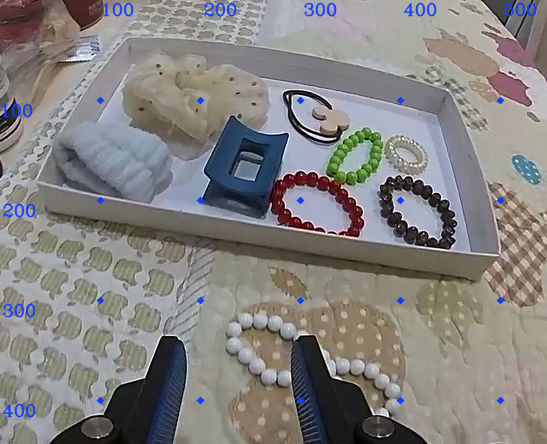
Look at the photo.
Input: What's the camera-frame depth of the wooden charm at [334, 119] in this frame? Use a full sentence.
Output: The distance from the camera to the wooden charm at [334, 119] is 0.366 m.
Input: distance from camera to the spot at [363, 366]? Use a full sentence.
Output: The spot at [363, 366] lies at roughly 0.238 m from the camera.
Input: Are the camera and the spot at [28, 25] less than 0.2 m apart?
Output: no
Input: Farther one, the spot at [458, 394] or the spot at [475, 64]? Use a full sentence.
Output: Between the spot at [475, 64] and the spot at [458, 394], the one that lies farther from the camera is the spot at [475, 64].
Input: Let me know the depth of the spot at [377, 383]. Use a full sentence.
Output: Relative to the camera, the spot at [377, 383] sits at a depth of 0.235 m.
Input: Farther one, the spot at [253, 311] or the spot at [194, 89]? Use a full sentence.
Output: Looking at the spot at [253, 311] and the spot at [194, 89], the one further back is the spot at [194, 89].
